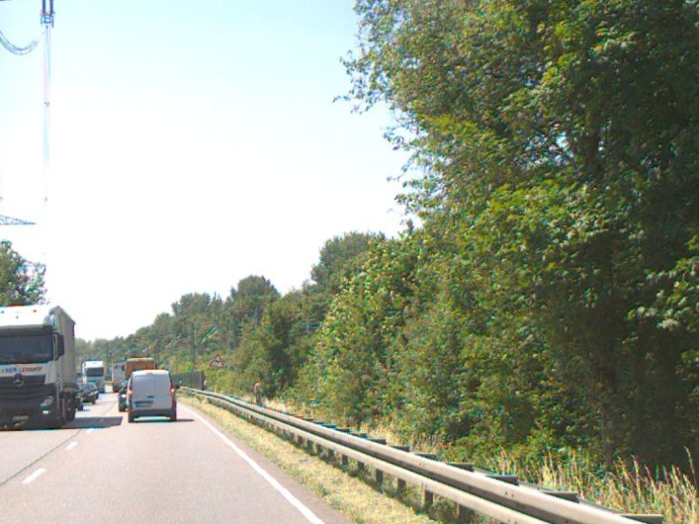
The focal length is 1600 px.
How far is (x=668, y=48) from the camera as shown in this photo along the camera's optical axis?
17.4 metres

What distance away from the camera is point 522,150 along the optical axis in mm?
25686

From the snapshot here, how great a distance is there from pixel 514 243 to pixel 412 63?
7.71 meters

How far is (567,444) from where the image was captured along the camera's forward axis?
84.3 ft

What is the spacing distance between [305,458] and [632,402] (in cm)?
683

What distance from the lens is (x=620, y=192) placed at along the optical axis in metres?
17.6

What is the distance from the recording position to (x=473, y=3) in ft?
70.4

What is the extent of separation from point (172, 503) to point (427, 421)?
12444 millimetres

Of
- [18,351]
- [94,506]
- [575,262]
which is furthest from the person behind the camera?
[18,351]

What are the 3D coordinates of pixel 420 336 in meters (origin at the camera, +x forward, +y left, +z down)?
(36.80, -1.62, 1.63)

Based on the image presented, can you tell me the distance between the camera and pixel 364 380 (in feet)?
134

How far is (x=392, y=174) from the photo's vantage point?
26413 millimetres

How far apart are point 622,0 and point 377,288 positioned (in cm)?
2473

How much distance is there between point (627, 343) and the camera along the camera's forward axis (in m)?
20.4

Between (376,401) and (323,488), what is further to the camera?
(376,401)

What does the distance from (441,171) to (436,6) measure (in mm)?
2740

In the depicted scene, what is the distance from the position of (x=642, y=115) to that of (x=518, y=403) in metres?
9.07

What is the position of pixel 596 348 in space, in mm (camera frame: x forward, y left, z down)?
(20639, -3126, 1064)

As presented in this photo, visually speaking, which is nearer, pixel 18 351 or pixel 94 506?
pixel 94 506

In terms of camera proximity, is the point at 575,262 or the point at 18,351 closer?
the point at 575,262

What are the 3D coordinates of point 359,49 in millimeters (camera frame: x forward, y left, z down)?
(23996, -123, -2984)

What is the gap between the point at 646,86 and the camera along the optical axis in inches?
697

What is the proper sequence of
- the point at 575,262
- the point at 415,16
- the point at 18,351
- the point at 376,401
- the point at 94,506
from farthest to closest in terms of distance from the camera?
the point at 18,351 → the point at 376,401 → the point at 415,16 → the point at 575,262 → the point at 94,506
